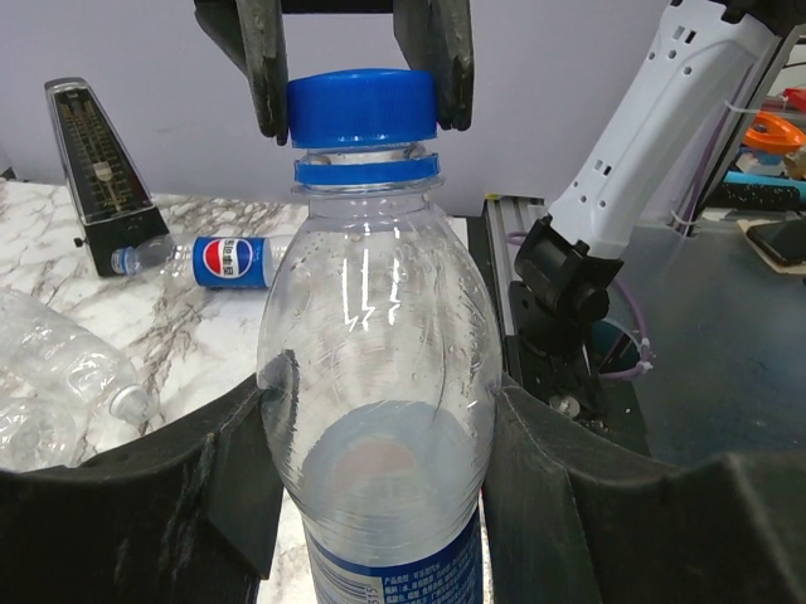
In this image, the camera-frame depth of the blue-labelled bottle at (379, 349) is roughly 10 centimeters.
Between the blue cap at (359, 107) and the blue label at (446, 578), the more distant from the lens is the blue label.
